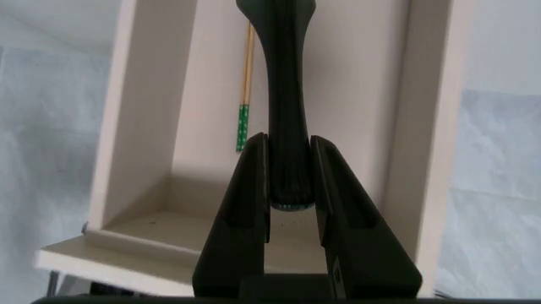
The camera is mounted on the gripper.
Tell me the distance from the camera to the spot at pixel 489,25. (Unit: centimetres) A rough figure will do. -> around 41 cm
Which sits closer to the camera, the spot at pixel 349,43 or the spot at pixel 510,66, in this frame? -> the spot at pixel 349,43
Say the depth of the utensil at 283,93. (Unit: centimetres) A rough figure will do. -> around 15 cm
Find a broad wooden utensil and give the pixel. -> I can't tell, because I don't see any broad wooden utensil.
